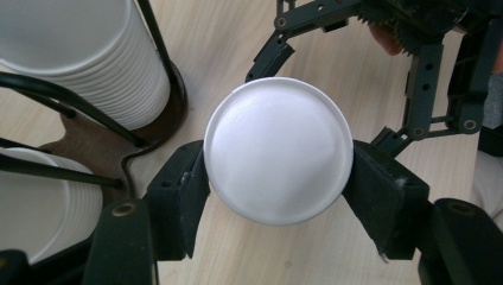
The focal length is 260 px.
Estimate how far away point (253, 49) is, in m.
0.262
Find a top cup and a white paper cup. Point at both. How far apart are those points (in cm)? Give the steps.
Top cup: pixel (39, 52), depth ≈ 11.4 cm
White paper cup: pixel (278, 141), depth ≈ 9.0 cm
Difference in the image plane ≈ 11.1 cm
Depth difference = 11.4 - 9.0 = 2.4 cm
Distance = sqrt(difference in the image plane^2 + depth difference^2) = sqrt(11.1^2 + 2.4^2) = 11.4 cm
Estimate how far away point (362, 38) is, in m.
0.279
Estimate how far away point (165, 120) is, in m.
0.225
